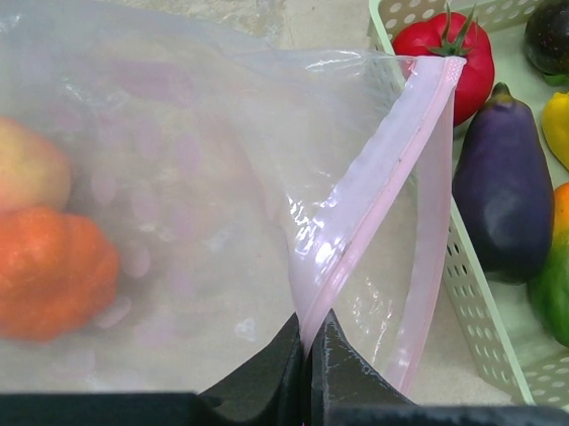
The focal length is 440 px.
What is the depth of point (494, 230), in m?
0.278
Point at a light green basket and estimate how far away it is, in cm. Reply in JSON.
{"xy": [550, 375], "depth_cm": 29.5}
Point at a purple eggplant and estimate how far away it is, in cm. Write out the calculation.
Pixel: (502, 182)
Edges: (480, 110), (528, 279)
Apparent size = √((528 - 480)² + (279 - 110)²) = 176 px
Physical size ≈ 12.4 cm
Depth = focal length · physical size / apparent size = 440 · 12.4 / 176 = 31.0 cm
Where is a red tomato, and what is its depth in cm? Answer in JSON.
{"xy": [421, 40], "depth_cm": 29.4}
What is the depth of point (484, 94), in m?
0.303
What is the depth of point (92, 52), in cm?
33.4
